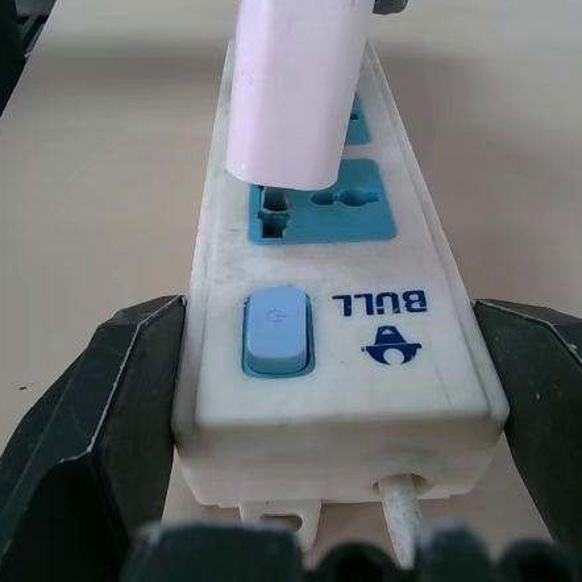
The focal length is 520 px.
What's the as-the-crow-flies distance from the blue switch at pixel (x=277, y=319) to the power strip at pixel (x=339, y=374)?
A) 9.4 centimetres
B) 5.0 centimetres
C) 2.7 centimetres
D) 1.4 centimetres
D) 1.4 centimetres
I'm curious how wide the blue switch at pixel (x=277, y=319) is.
1.1 centimetres
